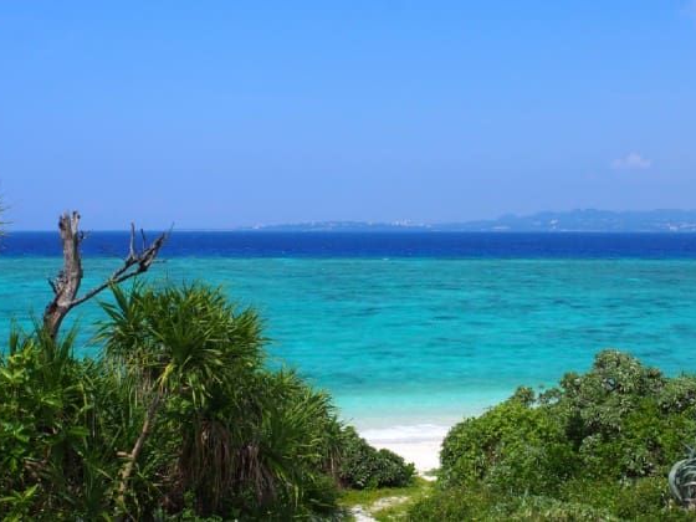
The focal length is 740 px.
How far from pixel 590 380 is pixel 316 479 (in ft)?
15.3

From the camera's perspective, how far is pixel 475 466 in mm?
11154

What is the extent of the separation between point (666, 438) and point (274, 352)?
63.3 ft

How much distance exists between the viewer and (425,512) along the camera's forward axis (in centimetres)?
910

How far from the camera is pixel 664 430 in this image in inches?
397

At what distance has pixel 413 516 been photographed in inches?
363

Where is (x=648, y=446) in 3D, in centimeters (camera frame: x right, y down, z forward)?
(410, 254, 1007)

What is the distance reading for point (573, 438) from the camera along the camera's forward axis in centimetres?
1113

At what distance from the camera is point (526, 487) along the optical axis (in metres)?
9.40

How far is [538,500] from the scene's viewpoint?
8.36m

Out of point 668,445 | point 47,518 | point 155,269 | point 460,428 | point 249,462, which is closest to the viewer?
point 47,518

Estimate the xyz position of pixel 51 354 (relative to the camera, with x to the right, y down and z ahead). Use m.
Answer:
(-2.84, 0.90, 7.17)

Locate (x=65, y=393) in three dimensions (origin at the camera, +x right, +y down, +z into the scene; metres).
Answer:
(-2.64, 1.24, 7.00)

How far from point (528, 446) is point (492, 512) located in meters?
2.56

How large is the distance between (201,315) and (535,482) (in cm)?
520

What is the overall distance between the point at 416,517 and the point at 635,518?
2.54m

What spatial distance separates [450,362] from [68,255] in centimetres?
2011

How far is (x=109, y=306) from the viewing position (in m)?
7.24

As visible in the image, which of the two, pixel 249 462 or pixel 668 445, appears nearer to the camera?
pixel 249 462

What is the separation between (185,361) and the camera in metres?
7.14

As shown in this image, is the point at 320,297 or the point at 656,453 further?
the point at 320,297

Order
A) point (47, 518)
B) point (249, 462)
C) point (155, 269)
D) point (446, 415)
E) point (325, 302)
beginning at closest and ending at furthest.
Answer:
point (47, 518) → point (249, 462) → point (446, 415) → point (325, 302) → point (155, 269)

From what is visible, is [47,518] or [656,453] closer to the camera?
[47,518]
